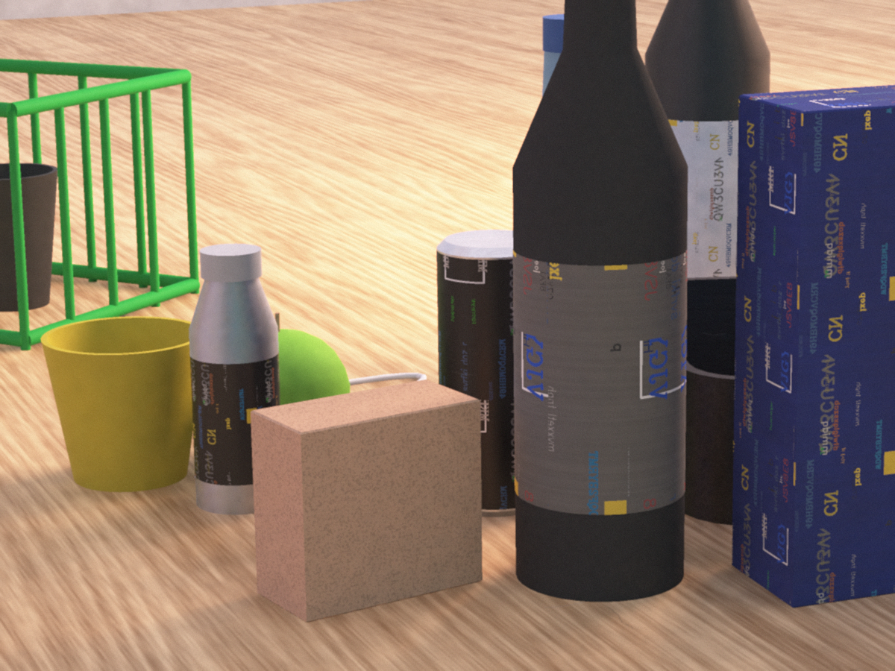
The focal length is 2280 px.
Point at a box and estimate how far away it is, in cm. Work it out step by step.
Position in the image: (367, 498)
Edge pixels: (254, 505), (481, 496)
Size in the image = sqrt((481 - 254)^2 + (505 - 496)^2) = 227 px
Physical size: about 10.1 cm
Distance = focal length * physical size / size in the image = 2280 * 10.1 / 227 = 101.4 cm
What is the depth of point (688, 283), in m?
1.295
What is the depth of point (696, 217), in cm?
137.6
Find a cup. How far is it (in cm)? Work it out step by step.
Position in the image: (123, 400)
Edge pixels: (56, 405), (191, 402)
Size in the image = sqrt((191 - 56)^2 + (405 - 402)^2) = 135 px
Physical size: about 6.8 cm
Distance = focal length * physical size / size in the image = 2280 * 6.8 / 135 = 114.8 cm
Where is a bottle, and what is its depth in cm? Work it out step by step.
Position in the image: (230, 374)
Edge pixels: (229, 243), (240, 514)
Size in the image = sqrt((240 - 229)^2 + (514 - 243)^2) = 271 px
Physical size: about 13.3 cm
Distance = focal length * physical size / size in the image = 2280 * 13.3 / 271 = 111.9 cm
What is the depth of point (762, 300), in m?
0.985
